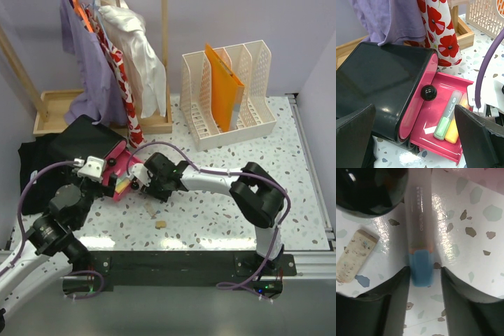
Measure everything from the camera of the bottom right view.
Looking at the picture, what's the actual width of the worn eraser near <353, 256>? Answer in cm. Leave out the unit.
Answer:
2.1
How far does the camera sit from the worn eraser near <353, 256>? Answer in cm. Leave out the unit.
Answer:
13.1
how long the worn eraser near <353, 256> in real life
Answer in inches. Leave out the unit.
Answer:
2.2
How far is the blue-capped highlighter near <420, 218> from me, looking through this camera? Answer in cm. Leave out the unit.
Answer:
12.1
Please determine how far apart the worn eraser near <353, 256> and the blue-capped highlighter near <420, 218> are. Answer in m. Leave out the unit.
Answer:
0.072
